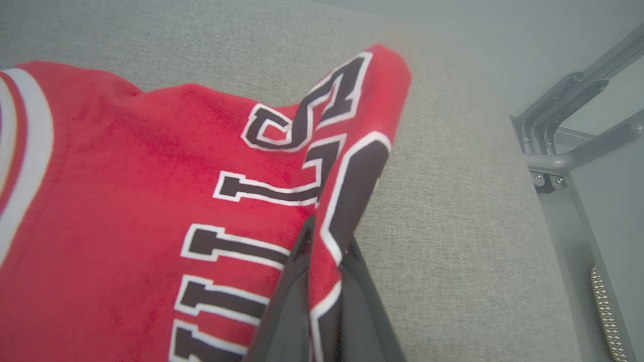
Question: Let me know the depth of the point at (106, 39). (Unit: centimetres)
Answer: 17.5 cm.

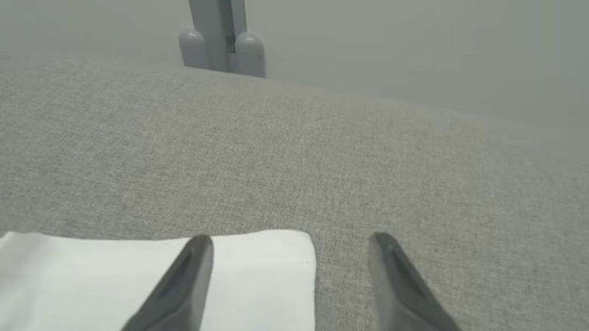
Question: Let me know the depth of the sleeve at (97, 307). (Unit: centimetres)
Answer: 12.7 cm.

